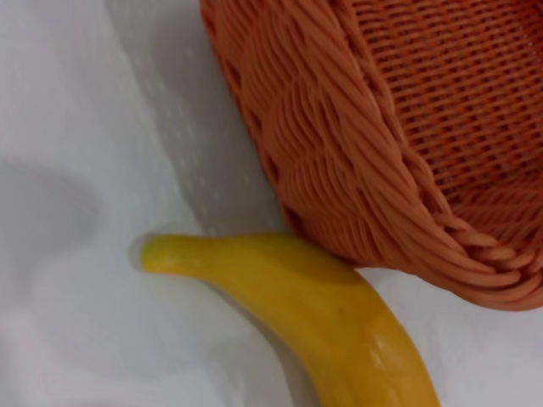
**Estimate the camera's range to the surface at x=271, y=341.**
The photo places the surface at x=271, y=341 at a depth of 200 mm.

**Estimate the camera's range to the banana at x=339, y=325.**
The photo places the banana at x=339, y=325 at a depth of 174 mm.

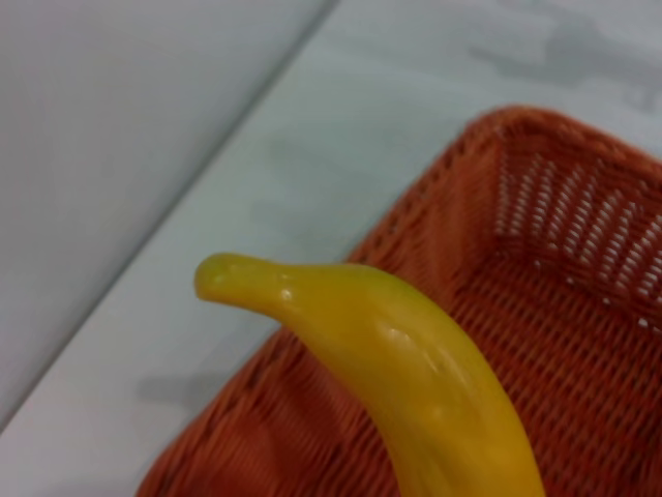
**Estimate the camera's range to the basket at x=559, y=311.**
The photo places the basket at x=559, y=311 at a depth of 373 mm.

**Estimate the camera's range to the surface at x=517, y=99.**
The photo places the surface at x=517, y=99 at a depth of 480 mm.

